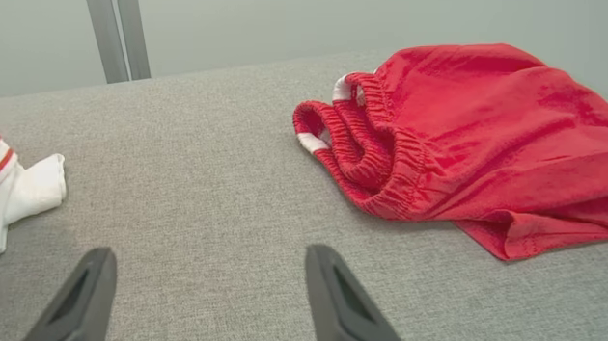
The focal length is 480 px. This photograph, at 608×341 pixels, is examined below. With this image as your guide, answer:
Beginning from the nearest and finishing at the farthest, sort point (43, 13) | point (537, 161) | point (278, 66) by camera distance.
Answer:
point (537, 161) → point (278, 66) → point (43, 13)

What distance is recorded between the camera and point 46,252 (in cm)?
24.7

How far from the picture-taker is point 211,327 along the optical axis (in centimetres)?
22.0

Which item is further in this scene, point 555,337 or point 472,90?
point 472,90

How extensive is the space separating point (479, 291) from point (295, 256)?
3.56 inches

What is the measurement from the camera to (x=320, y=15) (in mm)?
814

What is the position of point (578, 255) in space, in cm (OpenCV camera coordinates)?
(14.1, 4.6, 28.0)

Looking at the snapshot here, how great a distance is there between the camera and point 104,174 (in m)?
0.31

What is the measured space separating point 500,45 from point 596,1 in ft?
2.18

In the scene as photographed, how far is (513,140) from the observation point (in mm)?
300

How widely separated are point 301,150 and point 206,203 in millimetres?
87

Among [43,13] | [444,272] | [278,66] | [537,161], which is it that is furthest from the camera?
[43,13]

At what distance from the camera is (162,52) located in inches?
30.60

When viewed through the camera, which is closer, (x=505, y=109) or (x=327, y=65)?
(x=505, y=109)

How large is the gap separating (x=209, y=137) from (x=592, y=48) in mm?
847

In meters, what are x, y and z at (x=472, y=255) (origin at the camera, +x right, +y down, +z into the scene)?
(0.087, 0.046, 0.273)

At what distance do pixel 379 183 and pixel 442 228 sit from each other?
1.65 inches

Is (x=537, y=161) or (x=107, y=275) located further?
(x=537, y=161)

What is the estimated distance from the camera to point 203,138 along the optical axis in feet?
1.18

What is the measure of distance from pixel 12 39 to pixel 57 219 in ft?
1.86

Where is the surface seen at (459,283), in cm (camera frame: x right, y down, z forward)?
(7.7, 5.8, 25.7)

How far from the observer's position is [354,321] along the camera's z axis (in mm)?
85

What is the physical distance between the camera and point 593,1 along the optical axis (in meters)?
0.92
